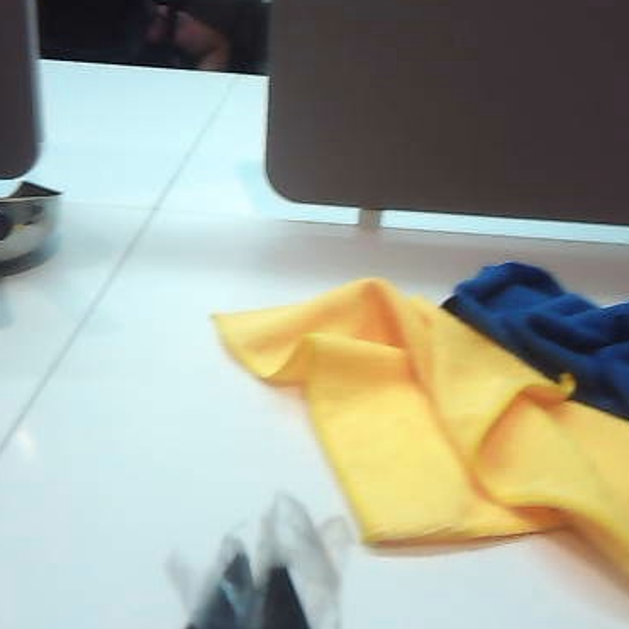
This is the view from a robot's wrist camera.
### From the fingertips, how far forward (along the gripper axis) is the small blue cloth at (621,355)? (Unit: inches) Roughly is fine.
13 inches ahead.

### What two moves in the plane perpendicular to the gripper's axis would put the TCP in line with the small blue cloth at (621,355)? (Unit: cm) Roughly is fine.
Shift 18 centimetres to the right and 19 centimetres down.

